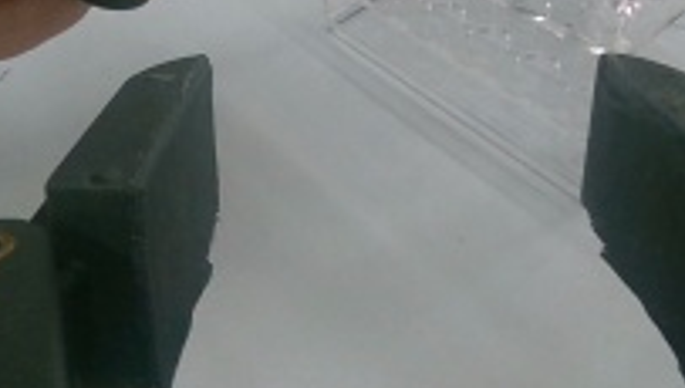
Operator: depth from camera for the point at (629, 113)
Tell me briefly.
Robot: Around 93 millimetres.
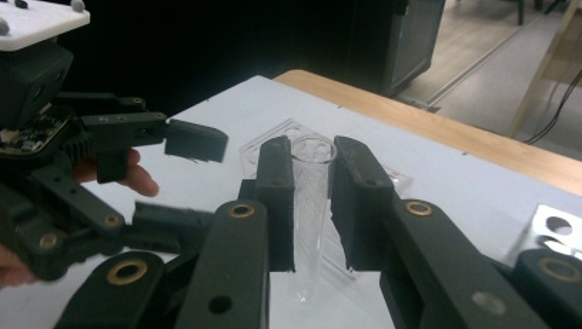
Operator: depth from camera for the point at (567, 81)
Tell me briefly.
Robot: Around 1213 millimetres.
